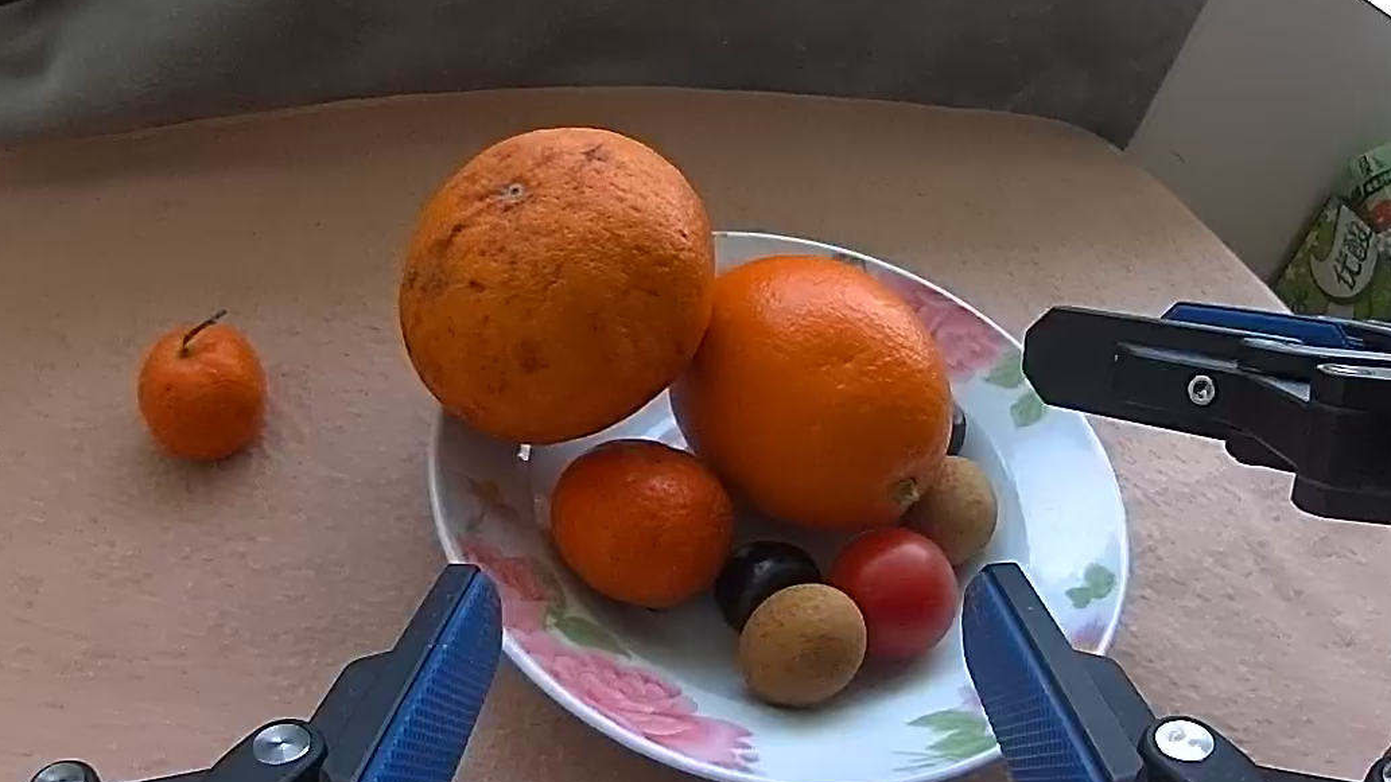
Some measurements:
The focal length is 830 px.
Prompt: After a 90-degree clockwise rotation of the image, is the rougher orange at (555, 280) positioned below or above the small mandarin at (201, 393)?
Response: below

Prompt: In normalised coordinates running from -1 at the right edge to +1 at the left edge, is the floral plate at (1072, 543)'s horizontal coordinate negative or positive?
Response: negative

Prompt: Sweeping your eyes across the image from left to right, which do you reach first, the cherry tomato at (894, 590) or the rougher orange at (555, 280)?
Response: the rougher orange

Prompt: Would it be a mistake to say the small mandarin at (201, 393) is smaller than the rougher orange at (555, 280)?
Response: no

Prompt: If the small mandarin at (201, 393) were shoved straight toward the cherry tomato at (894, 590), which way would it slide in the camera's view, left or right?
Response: right

